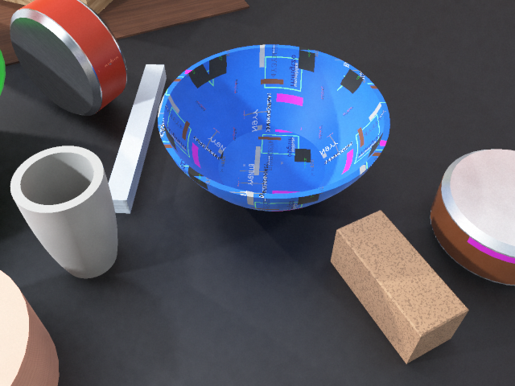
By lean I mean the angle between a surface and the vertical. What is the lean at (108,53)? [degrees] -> approx. 21°
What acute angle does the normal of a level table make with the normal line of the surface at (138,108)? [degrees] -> approx. 0°
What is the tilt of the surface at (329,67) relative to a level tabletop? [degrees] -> approx. 72°
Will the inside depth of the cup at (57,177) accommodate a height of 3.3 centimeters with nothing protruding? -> yes
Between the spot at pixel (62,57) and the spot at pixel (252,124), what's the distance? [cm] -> approx. 13.8 centimeters
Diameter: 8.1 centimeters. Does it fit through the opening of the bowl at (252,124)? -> yes
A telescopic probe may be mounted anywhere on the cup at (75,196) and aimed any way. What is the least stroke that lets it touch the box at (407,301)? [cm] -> approx. 12.4 centimeters
